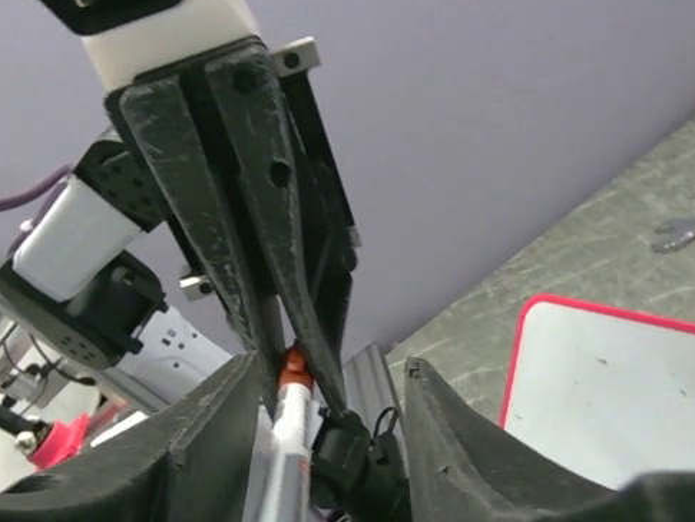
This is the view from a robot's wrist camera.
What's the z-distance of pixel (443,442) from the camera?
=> ~3.6 in
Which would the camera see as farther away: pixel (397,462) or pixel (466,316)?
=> pixel (466,316)
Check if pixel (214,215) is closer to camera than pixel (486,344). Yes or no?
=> yes
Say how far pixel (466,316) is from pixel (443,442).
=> ~30.3 in
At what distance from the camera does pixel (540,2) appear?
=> ~30.2 in
